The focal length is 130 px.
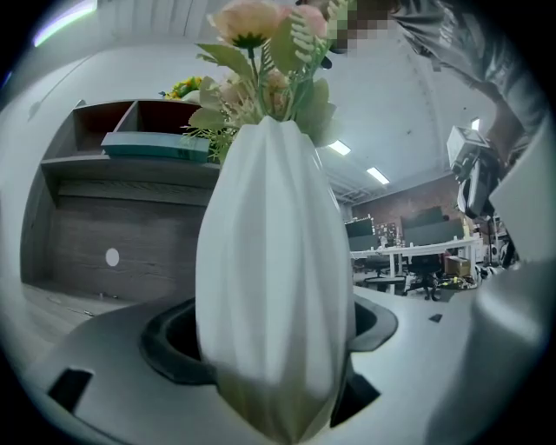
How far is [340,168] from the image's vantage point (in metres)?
2.792

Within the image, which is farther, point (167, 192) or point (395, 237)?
point (395, 237)

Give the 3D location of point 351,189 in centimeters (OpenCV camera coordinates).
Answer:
(237.8, -105.2, 378.6)

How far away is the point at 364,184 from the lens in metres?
3.405

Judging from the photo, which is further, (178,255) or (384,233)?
(384,233)

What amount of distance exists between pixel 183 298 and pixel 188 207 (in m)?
0.228

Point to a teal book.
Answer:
[156, 145]

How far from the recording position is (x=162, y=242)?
25.7cm

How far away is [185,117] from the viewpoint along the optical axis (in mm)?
276

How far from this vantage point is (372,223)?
1773 mm

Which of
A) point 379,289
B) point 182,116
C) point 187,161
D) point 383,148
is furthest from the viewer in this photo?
point 383,148

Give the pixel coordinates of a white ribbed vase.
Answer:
(273,279)

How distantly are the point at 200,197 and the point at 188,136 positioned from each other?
6.37 inches

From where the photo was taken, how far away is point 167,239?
0.263 metres

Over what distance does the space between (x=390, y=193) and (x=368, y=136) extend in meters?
2.466

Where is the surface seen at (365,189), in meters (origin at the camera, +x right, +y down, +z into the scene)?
(2.803, -1.073, 3.629)

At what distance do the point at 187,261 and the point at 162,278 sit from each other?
0.250ft

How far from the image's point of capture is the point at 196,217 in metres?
0.309

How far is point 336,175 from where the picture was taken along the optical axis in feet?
10.112
